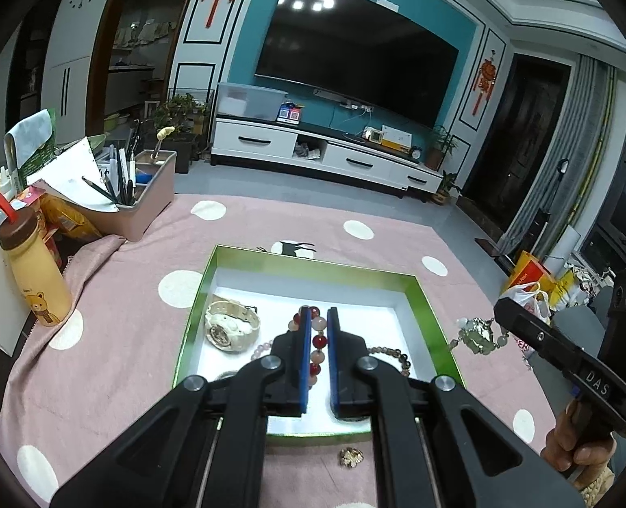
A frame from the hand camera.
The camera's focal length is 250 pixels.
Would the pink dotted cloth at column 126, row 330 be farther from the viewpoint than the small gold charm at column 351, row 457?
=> Yes.
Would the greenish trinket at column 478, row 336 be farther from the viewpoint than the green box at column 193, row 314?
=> No.
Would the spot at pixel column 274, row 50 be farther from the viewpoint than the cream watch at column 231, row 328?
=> Yes.
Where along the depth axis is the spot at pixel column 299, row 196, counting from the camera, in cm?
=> About 162.1 cm.
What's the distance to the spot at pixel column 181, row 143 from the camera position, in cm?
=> About 136.7 cm.
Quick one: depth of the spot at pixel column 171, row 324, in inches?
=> About 10.1 in.
